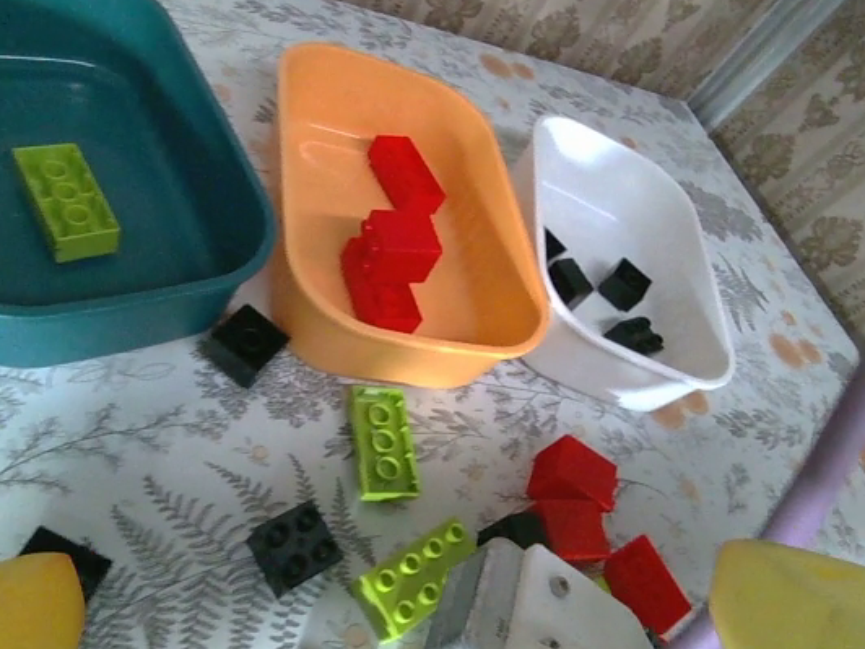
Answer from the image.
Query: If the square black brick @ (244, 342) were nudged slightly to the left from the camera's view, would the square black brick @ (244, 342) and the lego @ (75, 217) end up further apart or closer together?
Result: closer together
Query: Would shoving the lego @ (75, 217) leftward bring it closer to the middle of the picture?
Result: no
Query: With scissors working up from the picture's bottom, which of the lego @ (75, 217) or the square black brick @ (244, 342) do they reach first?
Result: the square black brick
